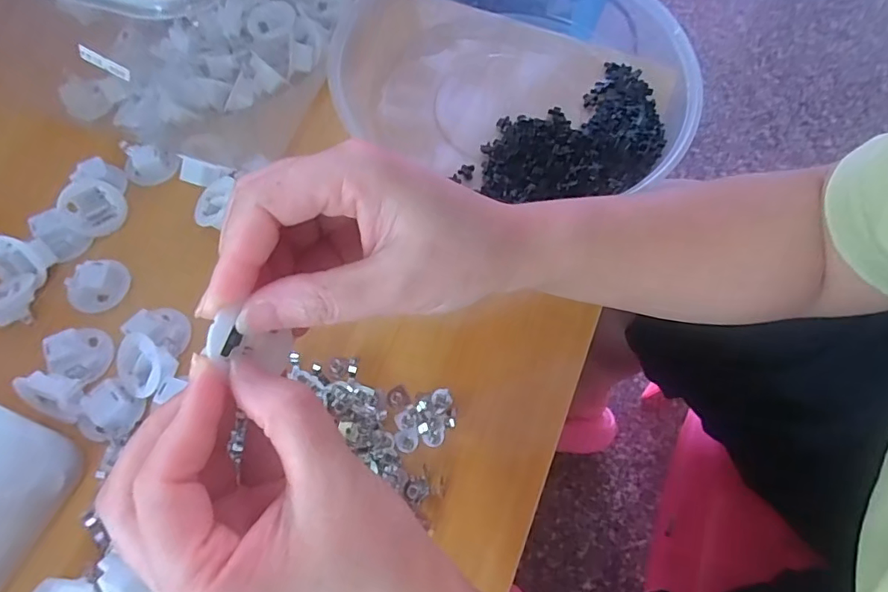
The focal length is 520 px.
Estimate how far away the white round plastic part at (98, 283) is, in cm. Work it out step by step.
Edge pixels: (64, 286), (130, 286)
Actual size ≈ 3.8 cm
Apparent size = 130 - 64 = 66 px
Depth = focal length × actual size / apparent size = 520 × 3.8 / 66 = 29.9 cm
